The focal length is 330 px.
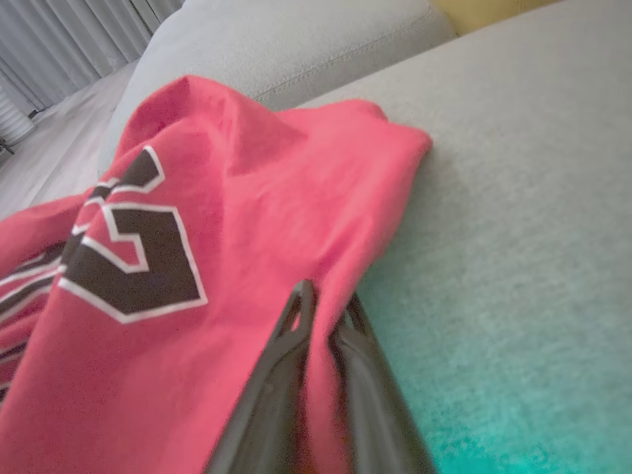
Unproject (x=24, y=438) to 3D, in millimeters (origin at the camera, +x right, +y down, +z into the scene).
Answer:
(-80, 55, 81)

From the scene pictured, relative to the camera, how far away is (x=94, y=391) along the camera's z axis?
0.305ft

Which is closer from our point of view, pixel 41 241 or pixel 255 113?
pixel 41 241

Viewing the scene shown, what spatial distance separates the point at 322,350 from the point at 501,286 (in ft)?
0.213

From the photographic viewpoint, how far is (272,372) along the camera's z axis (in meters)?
0.067

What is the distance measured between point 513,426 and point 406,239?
7.0 centimetres

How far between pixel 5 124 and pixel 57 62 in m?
0.840

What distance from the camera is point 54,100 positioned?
3.088 meters

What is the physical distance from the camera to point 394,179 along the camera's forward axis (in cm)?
11.2

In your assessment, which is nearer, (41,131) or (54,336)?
(54,336)

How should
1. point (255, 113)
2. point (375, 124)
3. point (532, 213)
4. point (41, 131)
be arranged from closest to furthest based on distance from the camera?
point (532, 213) → point (375, 124) → point (255, 113) → point (41, 131)

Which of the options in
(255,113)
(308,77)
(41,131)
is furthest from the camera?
(41,131)

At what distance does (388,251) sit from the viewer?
0.409ft

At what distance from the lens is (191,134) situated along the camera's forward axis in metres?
0.169

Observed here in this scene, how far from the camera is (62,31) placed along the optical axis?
9.202ft

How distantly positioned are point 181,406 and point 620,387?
0.393ft

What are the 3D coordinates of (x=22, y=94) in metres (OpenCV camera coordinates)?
(-2.698, -1.315, 2.996)

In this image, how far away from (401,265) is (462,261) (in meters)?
0.021

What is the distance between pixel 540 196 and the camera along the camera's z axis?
0.120 metres

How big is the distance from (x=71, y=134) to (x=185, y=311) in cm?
254.8

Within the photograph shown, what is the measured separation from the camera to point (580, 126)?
14.0 cm

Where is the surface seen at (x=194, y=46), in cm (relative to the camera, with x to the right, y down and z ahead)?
(-21.3, -33.4, 59.1)

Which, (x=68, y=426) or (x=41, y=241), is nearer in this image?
(x=68, y=426)
